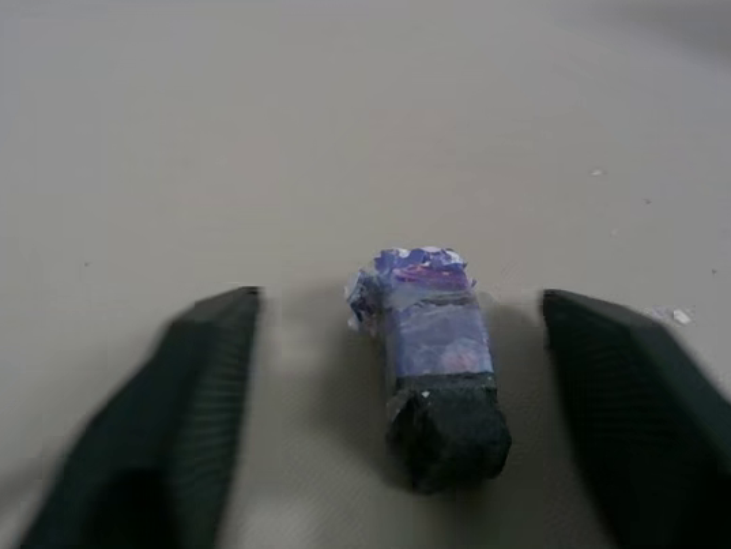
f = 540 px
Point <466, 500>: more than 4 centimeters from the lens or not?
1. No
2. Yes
2. Yes

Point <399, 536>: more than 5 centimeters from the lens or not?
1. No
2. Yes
2. Yes

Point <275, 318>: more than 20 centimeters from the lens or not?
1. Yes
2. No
2. No

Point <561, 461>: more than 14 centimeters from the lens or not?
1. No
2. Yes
1. No

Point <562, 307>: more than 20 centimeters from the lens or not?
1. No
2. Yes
1. No

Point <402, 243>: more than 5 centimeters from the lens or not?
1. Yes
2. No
1. Yes

